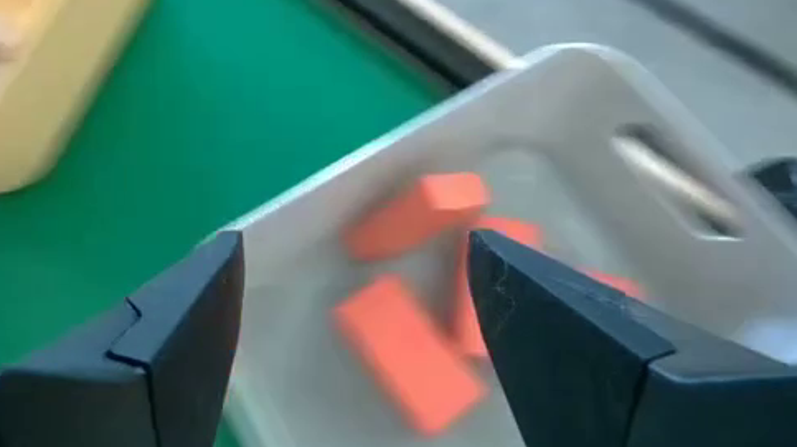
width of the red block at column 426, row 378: 3.2cm
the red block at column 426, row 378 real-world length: 6.1cm
